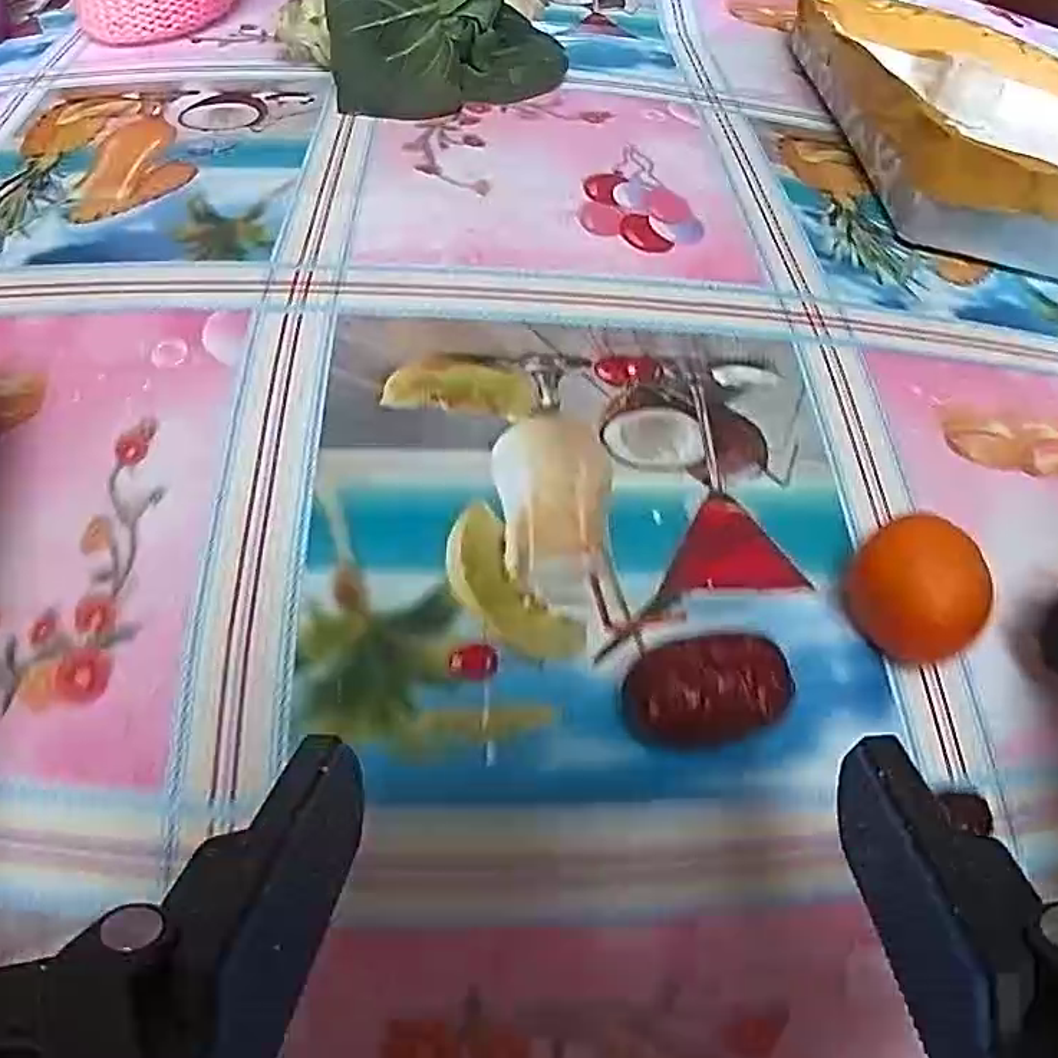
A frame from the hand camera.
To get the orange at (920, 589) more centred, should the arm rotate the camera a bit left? no
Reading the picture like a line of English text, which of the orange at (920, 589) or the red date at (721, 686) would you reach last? the orange
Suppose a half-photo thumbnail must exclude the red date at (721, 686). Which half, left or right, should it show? left
